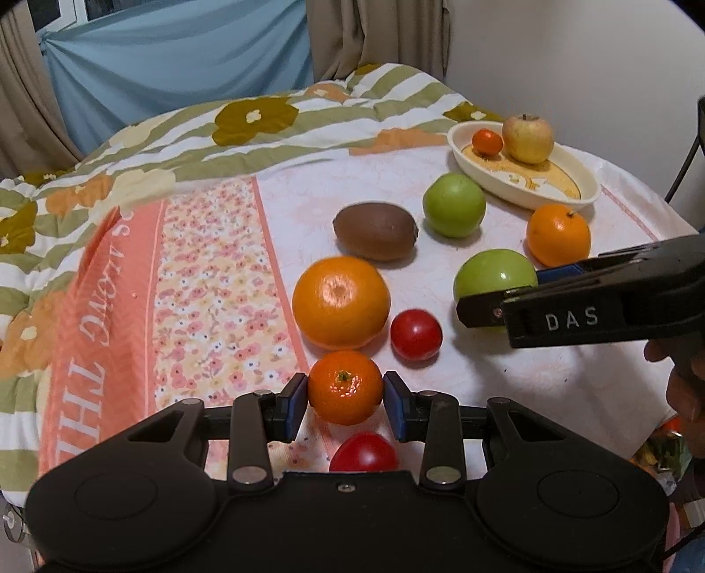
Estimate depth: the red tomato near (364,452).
14.5 cm.

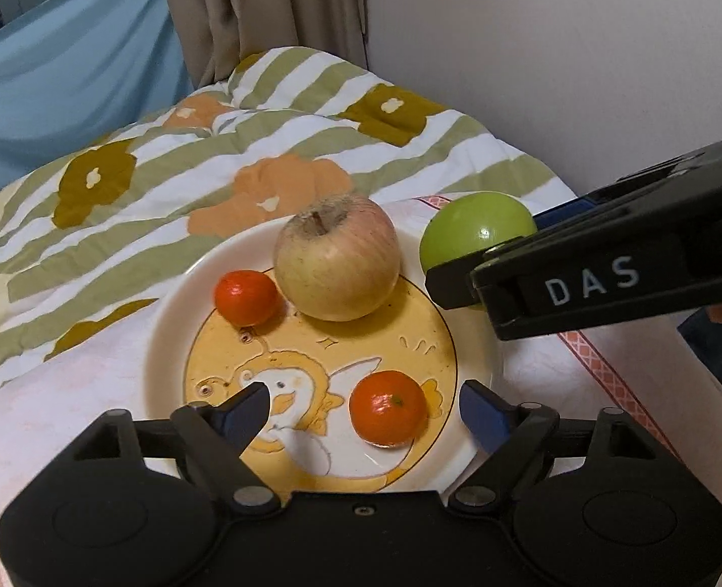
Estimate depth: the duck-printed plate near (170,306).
21.1 cm.

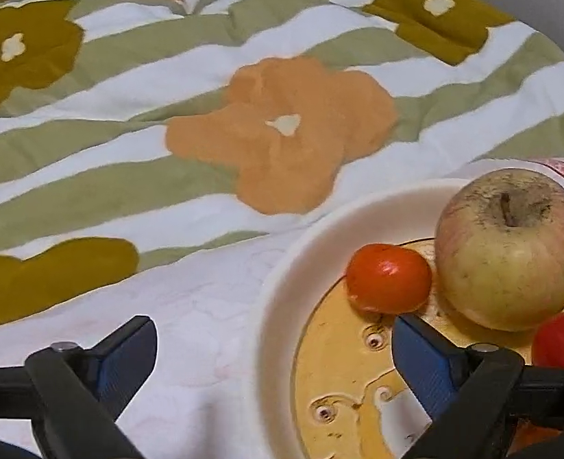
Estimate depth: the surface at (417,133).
59.2 cm.

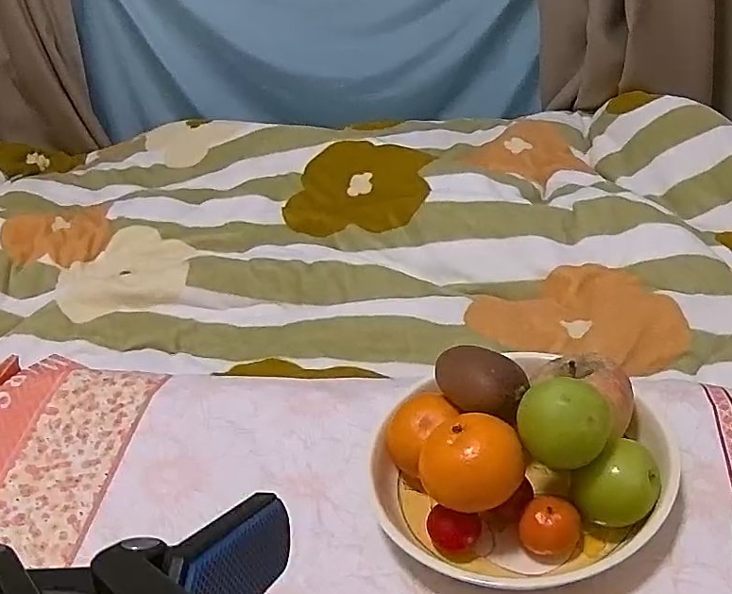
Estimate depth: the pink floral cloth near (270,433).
51.8 cm.

